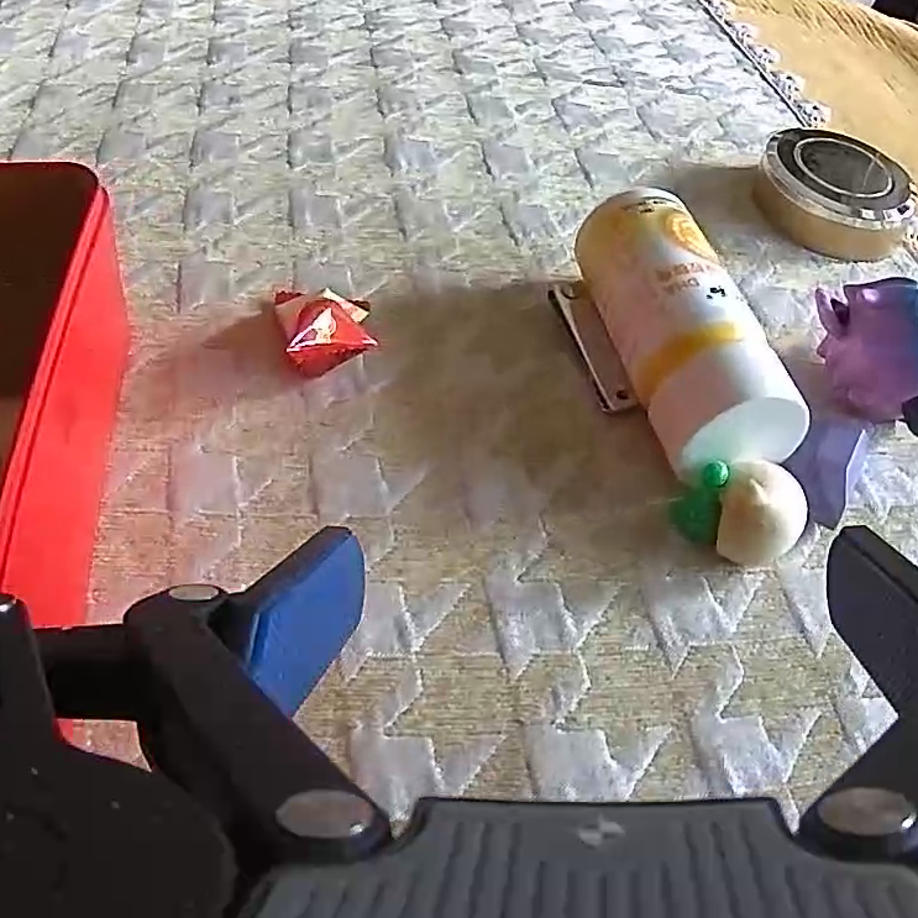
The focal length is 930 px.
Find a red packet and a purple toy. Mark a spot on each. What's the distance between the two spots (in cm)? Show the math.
Red packet: pixel (321, 325), depth ≈ 27.8 cm
Purple toy: pixel (891, 347), depth ≈ 30.2 cm
Gap across the image ≈ 18.4 cm
Depth gap = 30.2 - 27.8 = 2.4 cm
Distance = √(gap across the image² + depth gap²) = √(18.4² + 2.4²) = 18.6 cm
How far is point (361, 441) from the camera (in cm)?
27.7
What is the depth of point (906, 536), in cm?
28.9
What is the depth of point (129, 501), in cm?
24.1
